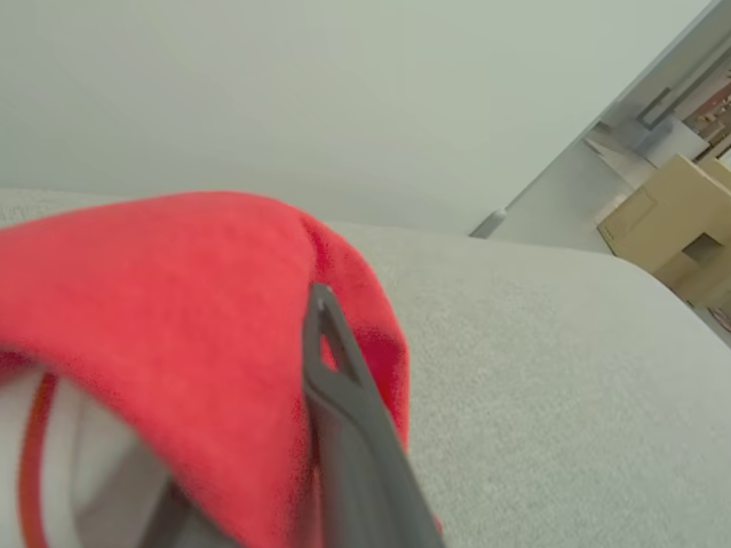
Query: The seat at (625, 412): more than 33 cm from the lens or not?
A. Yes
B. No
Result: A.
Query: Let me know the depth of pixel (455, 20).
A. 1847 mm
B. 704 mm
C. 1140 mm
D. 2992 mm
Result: B.
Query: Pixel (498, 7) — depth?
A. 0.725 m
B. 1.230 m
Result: A.
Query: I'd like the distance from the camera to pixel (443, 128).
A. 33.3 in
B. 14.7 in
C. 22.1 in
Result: A.
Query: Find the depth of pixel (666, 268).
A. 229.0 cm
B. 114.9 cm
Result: A.
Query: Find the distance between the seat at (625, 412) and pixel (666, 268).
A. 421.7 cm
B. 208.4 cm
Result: B.
